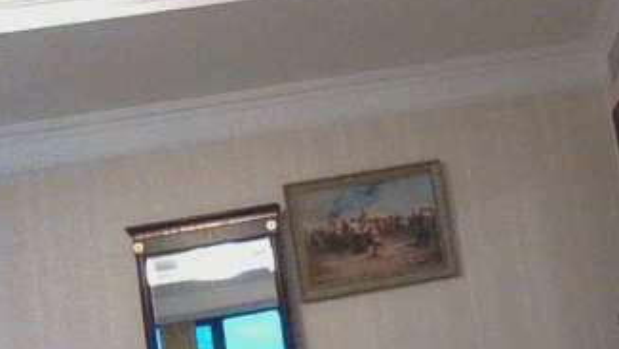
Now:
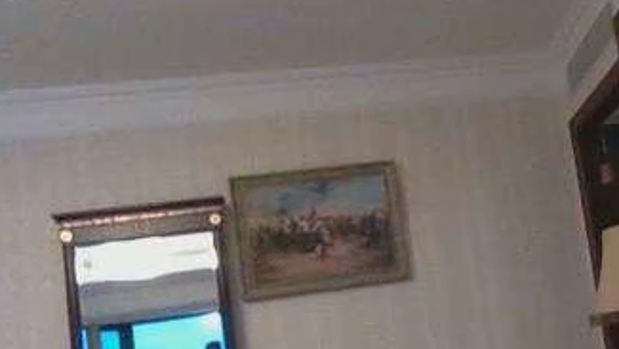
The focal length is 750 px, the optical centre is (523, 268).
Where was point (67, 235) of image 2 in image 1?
[139, 246]
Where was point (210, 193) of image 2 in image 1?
[265, 201]
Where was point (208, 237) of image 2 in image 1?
[266, 242]
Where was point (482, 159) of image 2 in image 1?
[527, 154]
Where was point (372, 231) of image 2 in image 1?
[420, 230]
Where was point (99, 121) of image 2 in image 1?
[164, 137]
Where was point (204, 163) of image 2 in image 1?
[261, 171]
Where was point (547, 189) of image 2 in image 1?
[593, 181]
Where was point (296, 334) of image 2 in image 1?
[351, 333]
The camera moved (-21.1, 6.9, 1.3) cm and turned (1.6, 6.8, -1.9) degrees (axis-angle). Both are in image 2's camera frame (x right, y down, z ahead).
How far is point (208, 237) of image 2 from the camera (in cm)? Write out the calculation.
In image 1: (266, 242)
Lens distortion: small
Without the rotation = (266, 242) rotated by (-1.6, -6.8, 1.9) degrees = (163, 252)
Parallax in x = 163 - 208 = -45 px
Pixels from centre = 163 - 523 = -360 px
Depth = (focal length * move right - pixels from centre * move ahead) / parallax = (750 * (-21.1) - (-360) * 1.3) / (-45) = (-15825 - (-468)) / (-45) = -15357 / (-45) = 341.3 cm
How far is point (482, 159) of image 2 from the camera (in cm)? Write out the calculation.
In image 1: (527, 154)
Lens distortion: small
Without the rotation = (527, 154) rotated by (-1.6, -6.8, 1.9) degrees = (441, 173)
Parallax in x = 441 - 482 = -41 px
Pixels from centre = 441 - 523 = -82 px
Depth = (focal length * move right - pixels from centre * move ahead) / parallax = (750 * (-21.1) - (-82) * 1.3) / (-41) = (-15825 - (-106.6)) / (-41) = -15718.4 / (-41) = 383.4 cm
